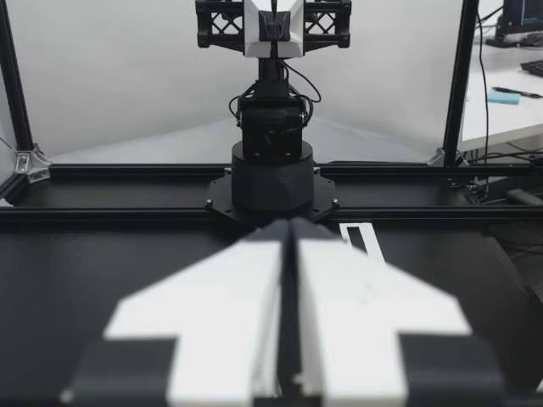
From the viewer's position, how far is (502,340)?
0.540 meters

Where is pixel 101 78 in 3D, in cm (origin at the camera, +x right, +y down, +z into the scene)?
(-32.7, -21.5, 94.8)

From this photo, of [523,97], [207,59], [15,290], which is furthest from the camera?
[523,97]

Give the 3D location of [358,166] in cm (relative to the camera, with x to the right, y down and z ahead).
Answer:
(11.4, -5.5, 88.3)

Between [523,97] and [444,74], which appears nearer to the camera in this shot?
[444,74]

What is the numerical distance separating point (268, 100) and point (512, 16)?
1.490 meters

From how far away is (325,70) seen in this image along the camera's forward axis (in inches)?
39.80

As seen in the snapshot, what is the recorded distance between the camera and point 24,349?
0.531 meters

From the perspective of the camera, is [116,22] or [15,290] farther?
[116,22]

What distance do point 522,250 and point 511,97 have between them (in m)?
0.629

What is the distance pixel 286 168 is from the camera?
666mm

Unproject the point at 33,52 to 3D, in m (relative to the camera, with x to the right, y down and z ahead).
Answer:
(-0.418, -0.243, 0.886)

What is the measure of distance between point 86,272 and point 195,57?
502 mm

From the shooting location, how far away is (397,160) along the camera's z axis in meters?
0.941

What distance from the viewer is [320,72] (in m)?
1.018

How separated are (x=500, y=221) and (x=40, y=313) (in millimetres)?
596

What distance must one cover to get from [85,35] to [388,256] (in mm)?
624

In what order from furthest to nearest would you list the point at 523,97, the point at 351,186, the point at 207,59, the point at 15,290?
1. the point at 523,97
2. the point at 207,59
3. the point at 351,186
4. the point at 15,290

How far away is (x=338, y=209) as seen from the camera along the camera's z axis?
0.749 m

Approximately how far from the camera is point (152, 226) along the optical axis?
73.4 cm

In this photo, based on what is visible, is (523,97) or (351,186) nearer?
(351,186)

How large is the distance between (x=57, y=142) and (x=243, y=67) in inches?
14.48

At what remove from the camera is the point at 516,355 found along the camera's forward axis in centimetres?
52.1
